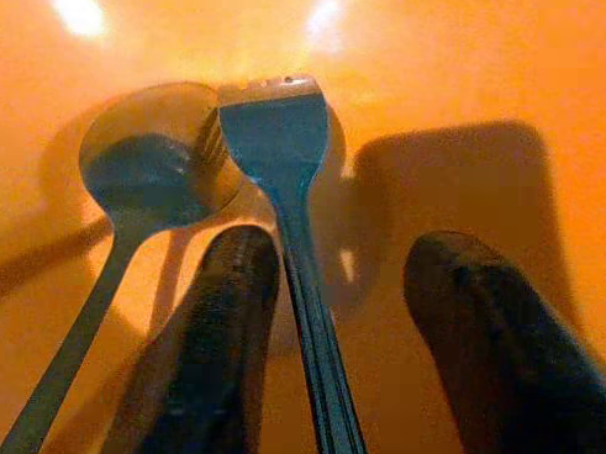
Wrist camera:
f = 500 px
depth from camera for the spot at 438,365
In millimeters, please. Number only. 92
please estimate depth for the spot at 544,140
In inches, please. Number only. 4.8
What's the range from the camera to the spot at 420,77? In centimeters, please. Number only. 14.3
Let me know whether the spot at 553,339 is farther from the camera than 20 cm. Nope
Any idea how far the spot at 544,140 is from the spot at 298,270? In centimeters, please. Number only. 7.2
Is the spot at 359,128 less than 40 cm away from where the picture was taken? Yep
